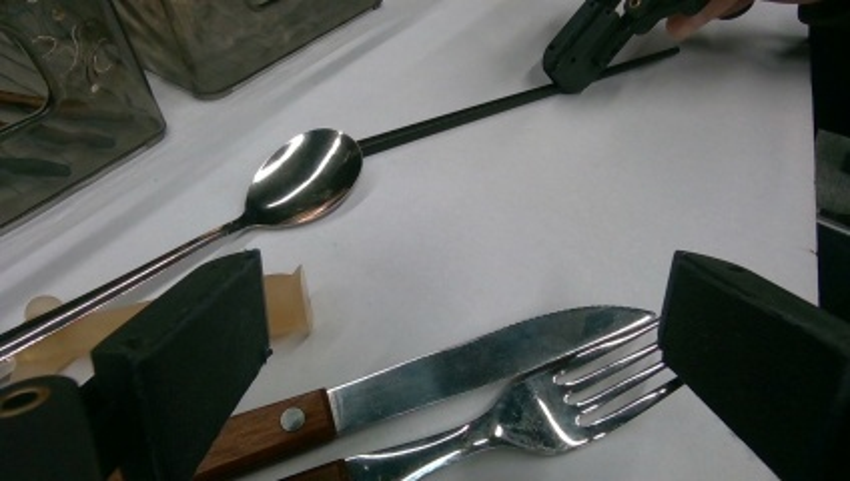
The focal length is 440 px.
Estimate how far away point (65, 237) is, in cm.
15.2
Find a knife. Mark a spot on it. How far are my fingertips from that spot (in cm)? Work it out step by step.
Where the fingertips would meet: pixel (462, 269), depth ≈ 11.4 cm
Knife: pixel (293, 425), depth ≈ 11.3 cm
Forward = object depth − fingertip depth = 11.3 − 11.4 = -0.1 cm
Right of the fingertips ≈ -4.4 cm
Down from the fingertips ≈ 4.1 cm
Straight-line distance = √(forward² + right² + down²) = √((-0.1)² + (-4.4)² + 4.1²) = 6.0 cm
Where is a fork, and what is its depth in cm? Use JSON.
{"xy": [544, 419], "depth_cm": 12.0}
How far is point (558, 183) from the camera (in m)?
0.19
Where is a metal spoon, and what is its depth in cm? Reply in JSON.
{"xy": [305, 179], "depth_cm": 16.8}
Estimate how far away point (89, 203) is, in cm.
16.3
